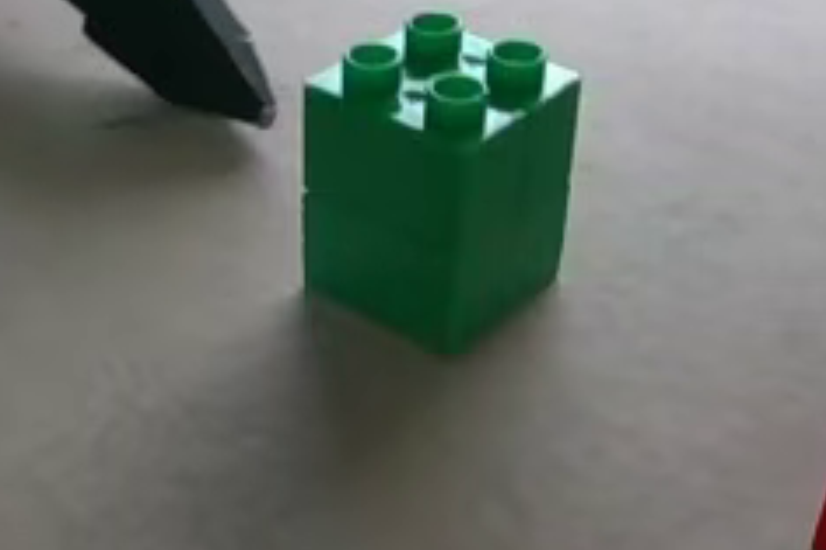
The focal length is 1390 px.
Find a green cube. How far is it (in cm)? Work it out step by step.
Location: (439, 131)
Edges: (415, 338), (451, 18)
Size in pixels = √((451 - 415)² + (338 - 18)²) = 322 px
Real size ≈ 5.1 cm
Distance from the camera = focal length · real size / size in pixels = 1390 · 5.1 / 322 = 22.0 cm
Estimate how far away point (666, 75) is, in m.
0.290
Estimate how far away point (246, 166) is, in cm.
26.9
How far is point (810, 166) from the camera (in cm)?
25.9
